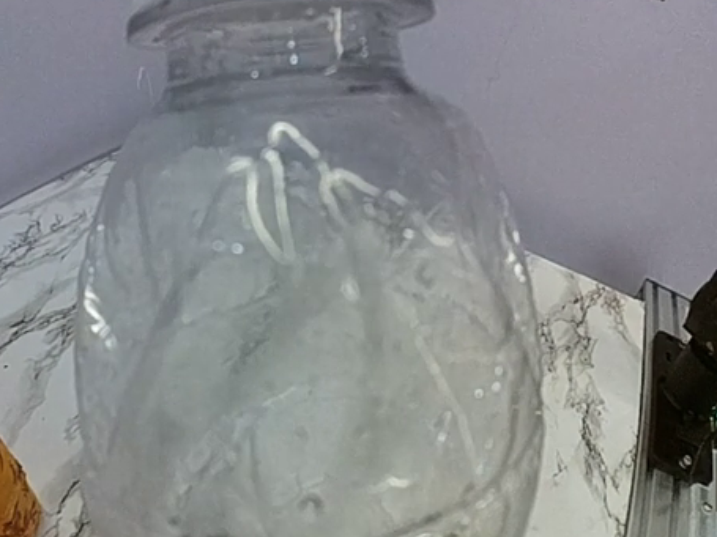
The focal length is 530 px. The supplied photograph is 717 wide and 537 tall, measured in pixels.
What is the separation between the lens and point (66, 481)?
0.295 meters

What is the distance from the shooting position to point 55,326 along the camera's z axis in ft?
1.316

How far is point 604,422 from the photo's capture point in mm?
419

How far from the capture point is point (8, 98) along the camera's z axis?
506 mm

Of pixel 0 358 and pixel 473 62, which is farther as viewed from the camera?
pixel 473 62

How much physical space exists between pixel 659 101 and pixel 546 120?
142 mm

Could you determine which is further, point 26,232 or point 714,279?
point 26,232

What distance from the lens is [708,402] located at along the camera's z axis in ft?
1.339

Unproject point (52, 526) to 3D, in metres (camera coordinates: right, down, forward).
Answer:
(-0.190, 0.161, 0.267)

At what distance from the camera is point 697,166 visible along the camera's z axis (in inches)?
21.37

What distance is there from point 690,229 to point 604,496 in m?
0.390

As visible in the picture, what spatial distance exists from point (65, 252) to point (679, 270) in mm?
727

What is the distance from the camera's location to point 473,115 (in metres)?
0.644

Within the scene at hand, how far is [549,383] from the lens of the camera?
1.472ft

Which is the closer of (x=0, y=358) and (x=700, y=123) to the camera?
(x=0, y=358)

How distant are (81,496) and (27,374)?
12.4 centimetres

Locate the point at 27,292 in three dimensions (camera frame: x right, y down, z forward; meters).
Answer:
(-0.306, 0.020, 0.427)
